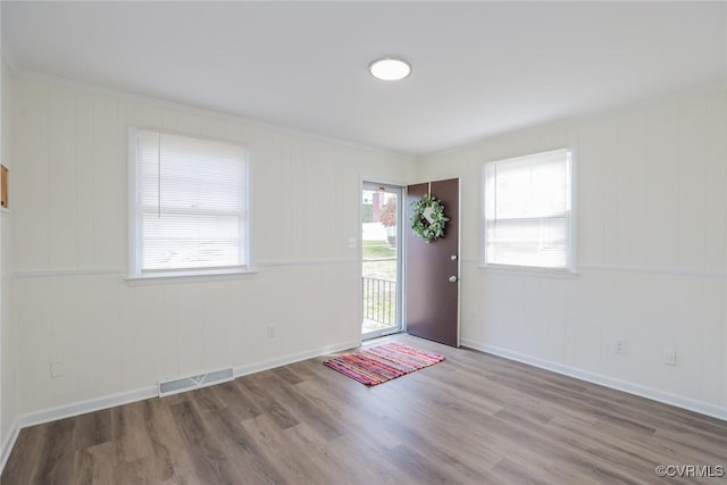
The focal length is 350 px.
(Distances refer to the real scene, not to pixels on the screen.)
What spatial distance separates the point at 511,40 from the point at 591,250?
2.15 metres

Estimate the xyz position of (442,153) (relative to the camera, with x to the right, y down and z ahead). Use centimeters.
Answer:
(103, -116, 457)

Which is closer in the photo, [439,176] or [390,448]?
[390,448]

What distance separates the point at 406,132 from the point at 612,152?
6.29ft

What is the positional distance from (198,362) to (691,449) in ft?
12.1

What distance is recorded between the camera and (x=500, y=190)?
3.99m

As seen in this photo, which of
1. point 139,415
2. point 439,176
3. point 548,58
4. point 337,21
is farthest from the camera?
point 439,176

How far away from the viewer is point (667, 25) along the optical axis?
1.88 metres

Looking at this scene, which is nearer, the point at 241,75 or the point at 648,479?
the point at 648,479

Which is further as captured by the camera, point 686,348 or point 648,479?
point 686,348

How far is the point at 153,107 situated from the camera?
2.91 metres

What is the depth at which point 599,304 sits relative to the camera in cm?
321

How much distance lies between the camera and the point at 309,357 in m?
3.87

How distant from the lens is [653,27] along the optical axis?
1.90 metres

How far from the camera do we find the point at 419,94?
279 centimetres

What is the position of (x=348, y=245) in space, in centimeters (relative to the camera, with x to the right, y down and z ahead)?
(-18, 4, 420)

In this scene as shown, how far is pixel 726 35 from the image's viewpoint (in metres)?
1.96

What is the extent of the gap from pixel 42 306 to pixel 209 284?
1.13 meters

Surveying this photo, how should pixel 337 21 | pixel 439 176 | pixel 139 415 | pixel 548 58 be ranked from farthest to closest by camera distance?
pixel 439 176 → pixel 139 415 → pixel 548 58 → pixel 337 21

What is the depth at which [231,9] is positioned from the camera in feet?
5.80

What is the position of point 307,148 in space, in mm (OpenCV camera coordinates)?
(-616, -1033, 3836)

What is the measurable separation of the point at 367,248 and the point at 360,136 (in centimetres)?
147

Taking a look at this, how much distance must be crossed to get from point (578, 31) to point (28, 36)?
3.09m
